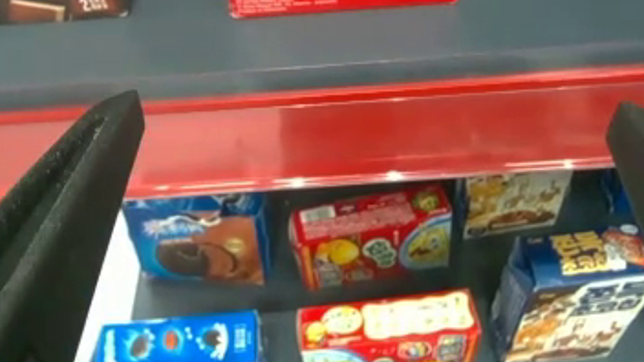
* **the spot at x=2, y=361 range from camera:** 76 millimetres
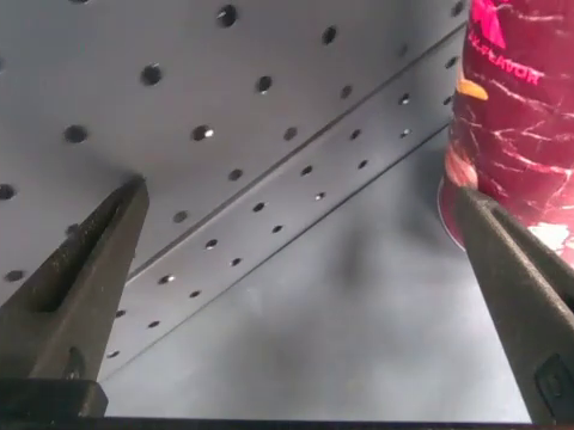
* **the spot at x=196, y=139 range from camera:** 122 millimetres
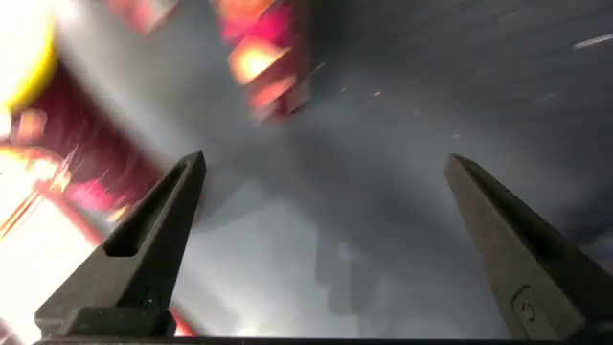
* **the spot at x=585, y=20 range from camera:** 234 millimetres
